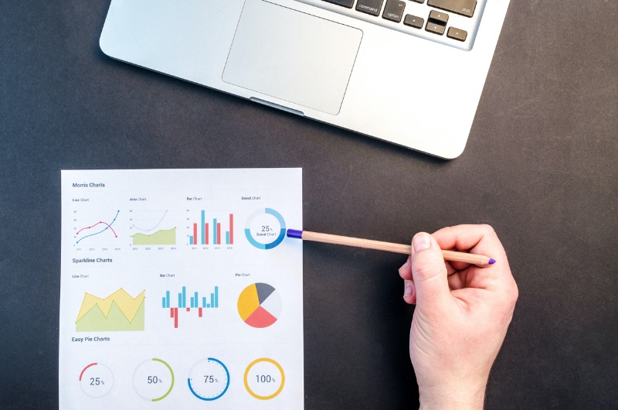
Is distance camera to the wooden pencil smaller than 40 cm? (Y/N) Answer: N.
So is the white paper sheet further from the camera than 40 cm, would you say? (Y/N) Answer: Y.
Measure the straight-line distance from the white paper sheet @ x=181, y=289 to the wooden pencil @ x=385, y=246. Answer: That's roughly 18.0 cm.
